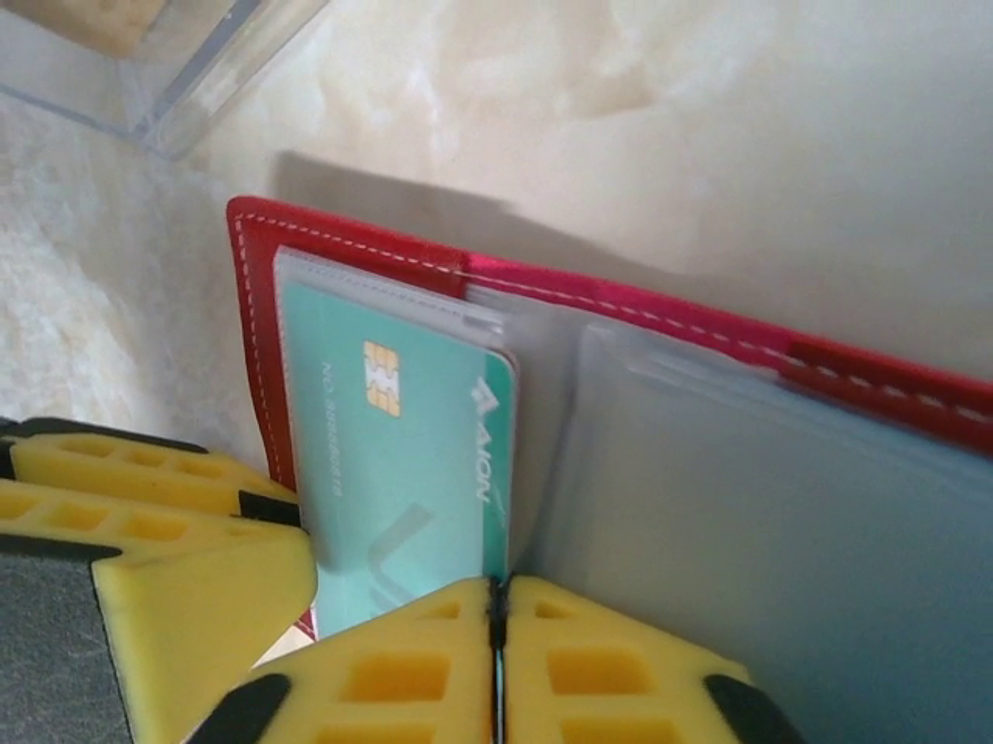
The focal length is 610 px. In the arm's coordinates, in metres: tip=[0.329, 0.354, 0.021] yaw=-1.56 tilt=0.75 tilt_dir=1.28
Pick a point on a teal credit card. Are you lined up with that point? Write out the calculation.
Teal credit card: pixel (411, 450)
Going straight down, the gripper lands at: (536, 584)
Gap right in the image ≈ -0.014 m
Gap up in the image ≈ 0.023 m
Image right, in the arm's axes = (cos(yaw), sin(yaw)) = (cos(-1.56), sin(-1.56)) = (0.011, -1.000)
Image up, in the arm's axes = (-sin(yaw), cos(yaw)) = (1.000, 0.011)
Move = gap right × image right + gap up × image up = -0.014 × (0.011, -1.000) + 0.023 × (1.000, 0.011) = (0.023, 0.014) m
New position = tip + move = (0.329, 0.354) + (0.023, 0.014) = (0.352, 0.368) m
Length of the move = √(0.023² + 0.014²) = 0.027 m
Lined up (within 0.02 m)? 0.027 ≥ 0.02, so no
